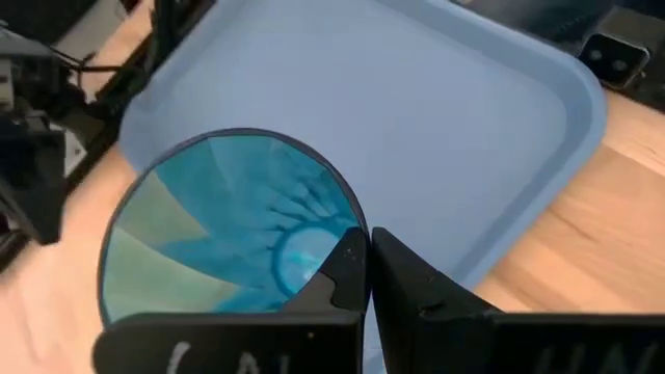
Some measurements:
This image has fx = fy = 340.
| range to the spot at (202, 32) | 43 centimeters |
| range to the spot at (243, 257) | 14 centimeters |
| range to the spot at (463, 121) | 31 centimeters |
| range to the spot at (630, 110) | 27 centimeters |
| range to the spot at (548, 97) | 29 centimeters |
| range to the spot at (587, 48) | 26 centimeters |
